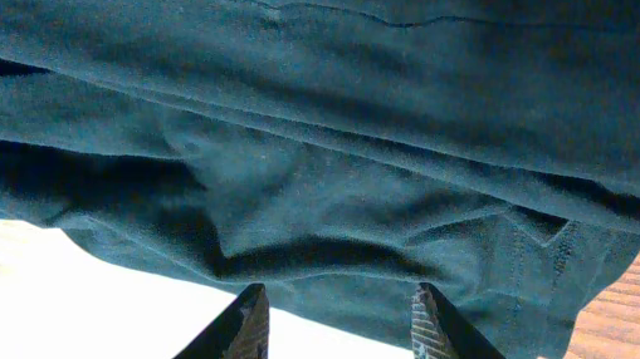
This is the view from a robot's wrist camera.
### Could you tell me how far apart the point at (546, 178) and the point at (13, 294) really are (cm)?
26.0cm

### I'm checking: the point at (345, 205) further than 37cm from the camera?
No

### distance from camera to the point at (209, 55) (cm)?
12.7cm

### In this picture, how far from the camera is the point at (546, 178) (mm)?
128mm

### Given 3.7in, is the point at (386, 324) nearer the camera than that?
No

